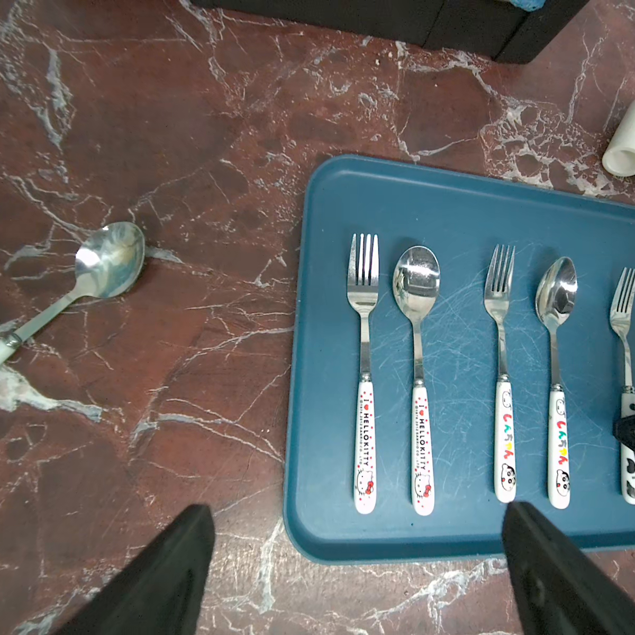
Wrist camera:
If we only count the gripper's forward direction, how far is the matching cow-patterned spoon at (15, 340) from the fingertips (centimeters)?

It's 12.3 centimeters.

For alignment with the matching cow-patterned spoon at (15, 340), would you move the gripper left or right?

Left, no doubt.

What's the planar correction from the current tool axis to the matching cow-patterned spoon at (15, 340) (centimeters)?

Move 20.6 centimeters left and 2.1 centimeters down.

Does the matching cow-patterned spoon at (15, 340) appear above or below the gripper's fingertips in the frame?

The matching cow-patterned spoon at (15, 340) appears above the gripper's fingertips in the frame.

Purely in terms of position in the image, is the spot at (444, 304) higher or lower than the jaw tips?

The spot at (444, 304) is higher in the image.

